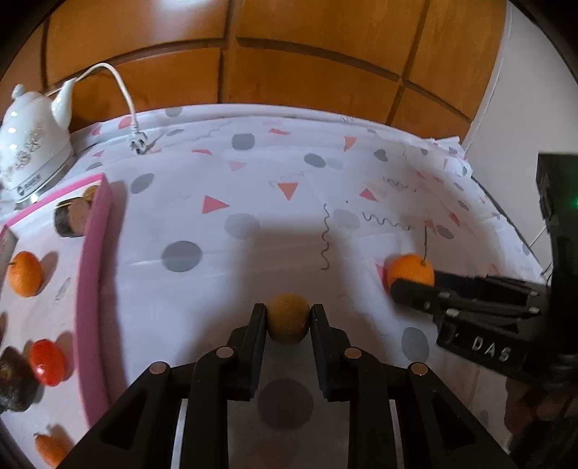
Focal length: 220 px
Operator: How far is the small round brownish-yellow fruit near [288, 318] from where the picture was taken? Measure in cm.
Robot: 10.5cm
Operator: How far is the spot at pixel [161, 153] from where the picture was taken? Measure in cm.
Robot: 22.3cm
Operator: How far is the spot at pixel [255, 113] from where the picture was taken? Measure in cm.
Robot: 34.7cm
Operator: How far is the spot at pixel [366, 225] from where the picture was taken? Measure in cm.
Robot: 22.0cm
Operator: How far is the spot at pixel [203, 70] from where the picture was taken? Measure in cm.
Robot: 26.8cm
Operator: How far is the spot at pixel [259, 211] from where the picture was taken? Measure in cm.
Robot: 20.1cm
